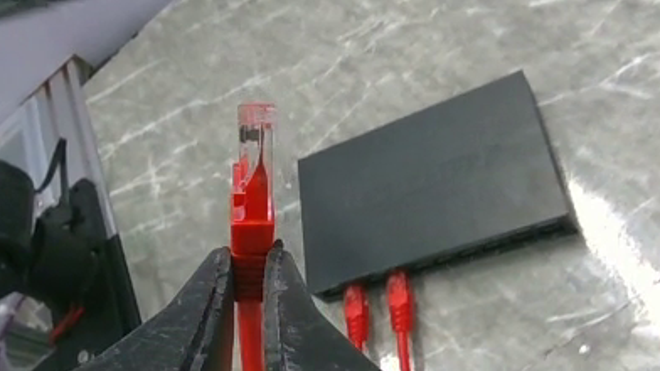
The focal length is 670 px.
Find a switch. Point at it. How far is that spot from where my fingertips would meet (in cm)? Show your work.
Where the fingertips would meet: at (249, 264), depth ≈ 14.9 cm
Switch: at (438, 186), depth ≈ 39.1 cm
Forward = object depth - fingertip depth = 39.1 - 14.9 = 24.2 cm
Right of the fingertips ≈ 10.2 cm
Down from the fingertips ≈ -1.6 cm
Straight-line distance = √(forward² + right² + down²) = √(24.2² + 10.2² + (-1.6)²) = 26.3 cm
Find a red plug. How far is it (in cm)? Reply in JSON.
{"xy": [253, 186], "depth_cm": 13.4}
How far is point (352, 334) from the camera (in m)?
0.392
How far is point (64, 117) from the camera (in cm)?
71.3
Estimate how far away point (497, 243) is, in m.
0.367
